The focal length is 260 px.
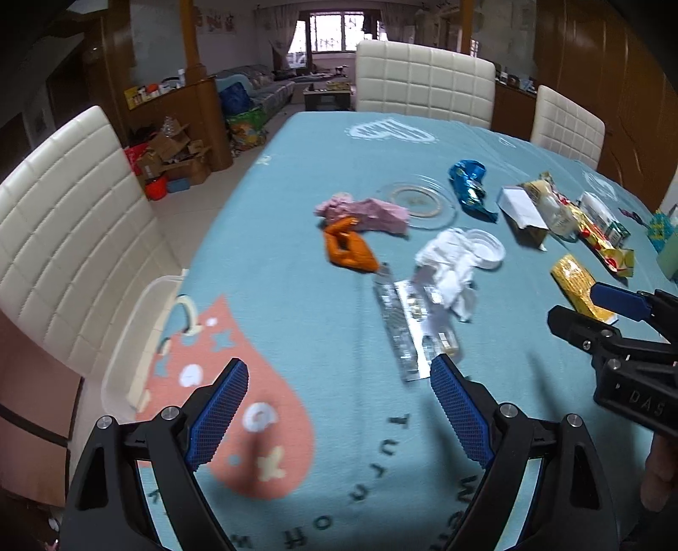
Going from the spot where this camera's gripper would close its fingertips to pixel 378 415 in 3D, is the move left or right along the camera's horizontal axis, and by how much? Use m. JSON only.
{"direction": "right", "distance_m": 0.022}

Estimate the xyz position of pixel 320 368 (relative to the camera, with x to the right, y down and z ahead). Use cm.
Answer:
(-1.1, 4.8, 14.9)

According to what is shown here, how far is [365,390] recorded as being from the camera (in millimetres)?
140

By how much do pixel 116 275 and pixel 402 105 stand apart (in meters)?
0.793

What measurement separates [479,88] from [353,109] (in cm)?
282.7

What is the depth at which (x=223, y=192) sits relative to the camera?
1707mm

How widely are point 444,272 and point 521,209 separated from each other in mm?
146

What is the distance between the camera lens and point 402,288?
17.4 cm

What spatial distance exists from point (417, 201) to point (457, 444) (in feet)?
0.743

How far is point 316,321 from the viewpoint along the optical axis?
0.170m

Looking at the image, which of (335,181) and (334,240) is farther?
(335,181)

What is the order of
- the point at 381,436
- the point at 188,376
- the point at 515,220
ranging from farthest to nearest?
the point at 515,220, the point at 188,376, the point at 381,436

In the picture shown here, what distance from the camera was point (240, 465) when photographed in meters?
0.111

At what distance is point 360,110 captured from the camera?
22.60 inches

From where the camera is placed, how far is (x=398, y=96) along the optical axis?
1.770 feet

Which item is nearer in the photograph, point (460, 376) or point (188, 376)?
point (460, 376)

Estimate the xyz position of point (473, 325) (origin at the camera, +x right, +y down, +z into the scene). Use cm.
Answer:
(9.5, 2.7, 16.5)

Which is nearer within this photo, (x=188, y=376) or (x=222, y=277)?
(x=188, y=376)

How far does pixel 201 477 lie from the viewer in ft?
0.339

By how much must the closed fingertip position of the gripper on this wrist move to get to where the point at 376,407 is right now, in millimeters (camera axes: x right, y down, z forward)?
(21, 32, 3)

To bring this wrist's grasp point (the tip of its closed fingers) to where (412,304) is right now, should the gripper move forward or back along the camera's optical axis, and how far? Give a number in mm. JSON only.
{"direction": "forward", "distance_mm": 35}

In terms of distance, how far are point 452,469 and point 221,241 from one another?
9.90 inches

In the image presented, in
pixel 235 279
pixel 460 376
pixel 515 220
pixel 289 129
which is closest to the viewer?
pixel 460 376

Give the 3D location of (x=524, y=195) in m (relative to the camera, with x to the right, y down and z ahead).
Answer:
(0.215, -0.107, 0.231)

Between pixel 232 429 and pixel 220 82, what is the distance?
2.860m

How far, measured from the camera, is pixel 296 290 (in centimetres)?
18.6

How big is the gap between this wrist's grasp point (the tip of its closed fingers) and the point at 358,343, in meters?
0.031
